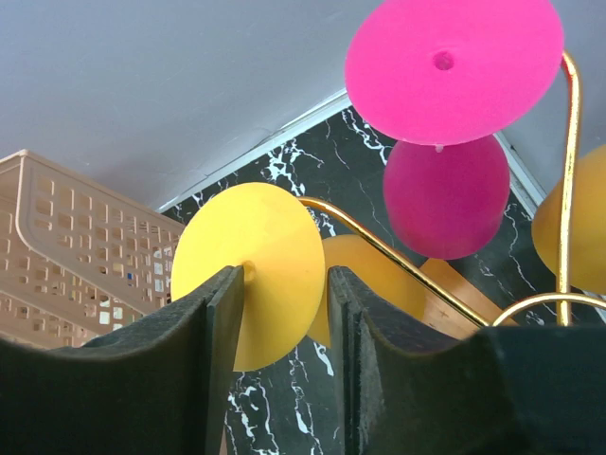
How far is the spot at pixel (x=152, y=227) from me, looking through this camera? Give it in centimetres. Reply in plain English.
The distance between the lens and the spot at pixel (x=152, y=227) is 44.7 centimetres.

Report the depth difference of the spot at pixel (x=268, y=117) with respect to the spot at pixel (x=86, y=94). Give it in centimetres. Reply in plain English.
Behind the spot at pixel (x=86, y=94), at a greater camera distance, sits the spot at pixel (x=268, y=117), by 13.4 centimetres.

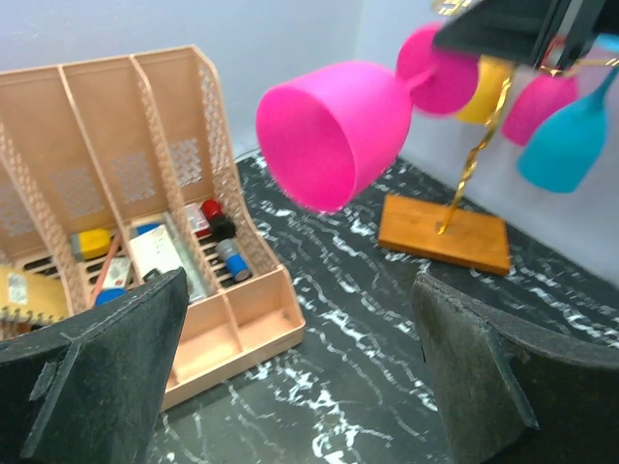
How far is the spot at pixel (x=92, y=286) from me, looking through this camera? Give it in centimetres. Reply in plain English.
The distance between the lens and the spot at pixel (x=92, y=286) is 54.0 centimetres.

Report the depth difference of the spot at pixel (x=217, y=309) with respect to the spot at pixel (x=547, y=388). Give it in centimetres. Reply in plain English.
Behind the spot at pixel (x=547, y=388), at a greater camera distance, sits the spot at pixel (x=217, y=309), by 39.5 centimetres.

